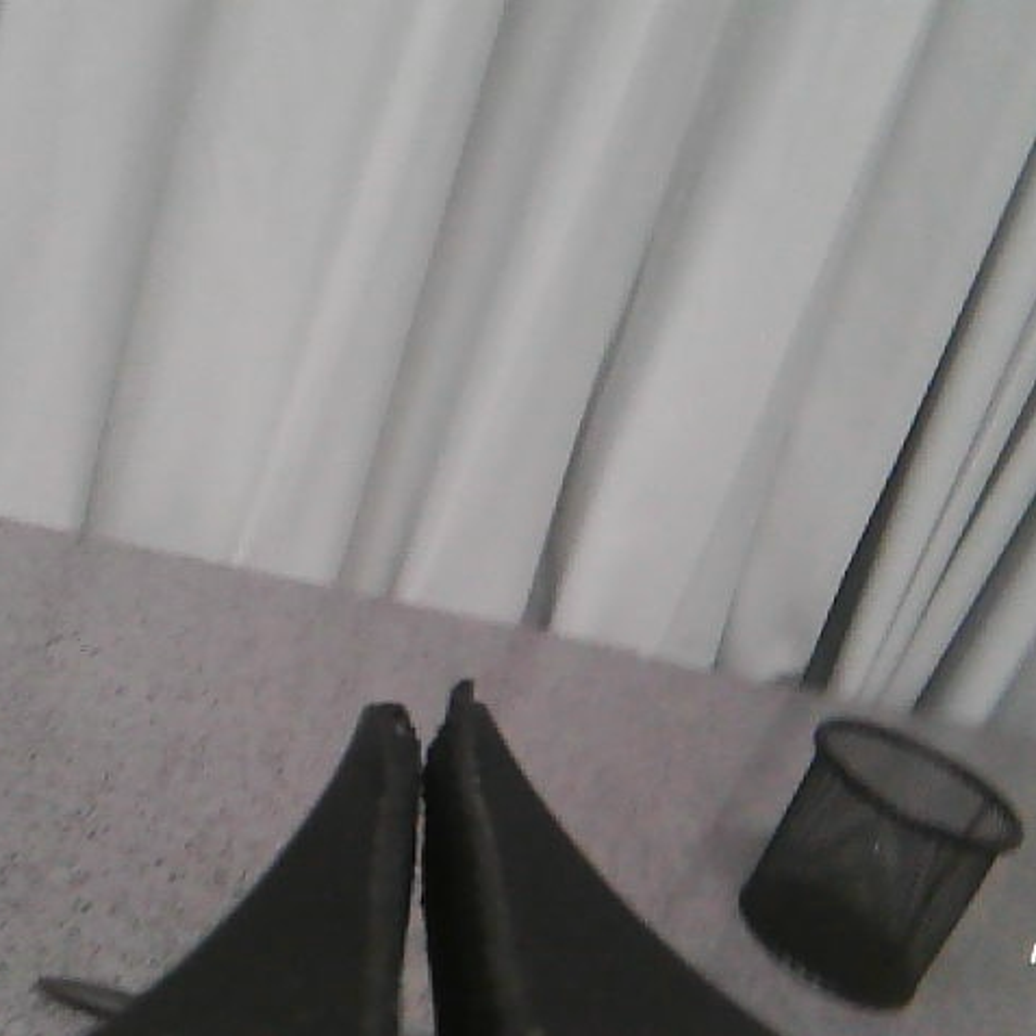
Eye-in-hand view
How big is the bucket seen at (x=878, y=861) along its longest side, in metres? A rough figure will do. ~0.12 metres
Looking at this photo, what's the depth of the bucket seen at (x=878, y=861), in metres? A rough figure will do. ~0.45 metres
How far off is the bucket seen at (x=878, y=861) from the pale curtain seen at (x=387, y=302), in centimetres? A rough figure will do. ~36 centimetres
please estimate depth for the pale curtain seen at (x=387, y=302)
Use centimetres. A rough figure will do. ~60 centimetres
